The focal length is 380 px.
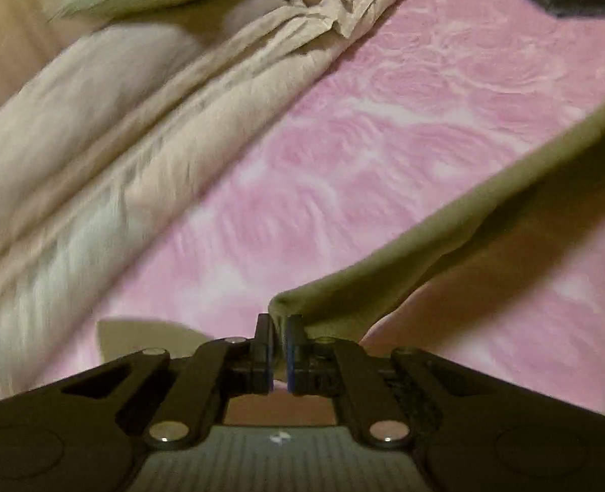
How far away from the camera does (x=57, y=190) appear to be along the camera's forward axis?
32.1 centimetres

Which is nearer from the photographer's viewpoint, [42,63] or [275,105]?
[275,105]

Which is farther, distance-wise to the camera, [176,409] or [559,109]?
[559,109]

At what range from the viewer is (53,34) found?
1051 mm

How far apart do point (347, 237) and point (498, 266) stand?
0.137 metres

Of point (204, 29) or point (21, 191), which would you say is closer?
point (21, 191)

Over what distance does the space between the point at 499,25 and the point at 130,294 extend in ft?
2.272

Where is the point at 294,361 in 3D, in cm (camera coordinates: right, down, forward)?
(-0.2, 3.3, 10.5)

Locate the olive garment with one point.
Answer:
(463, 232)

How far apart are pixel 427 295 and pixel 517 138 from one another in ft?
0.706

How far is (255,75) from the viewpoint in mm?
441

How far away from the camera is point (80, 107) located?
1.093 ft

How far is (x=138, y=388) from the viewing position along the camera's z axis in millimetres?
72

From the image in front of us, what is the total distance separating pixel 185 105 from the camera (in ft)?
1.313

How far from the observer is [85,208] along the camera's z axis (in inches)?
13.39

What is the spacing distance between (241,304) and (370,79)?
355mm

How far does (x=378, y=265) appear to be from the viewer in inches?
6.86

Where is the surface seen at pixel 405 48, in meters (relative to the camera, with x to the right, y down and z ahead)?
(0.166, -0.307, 0.520)
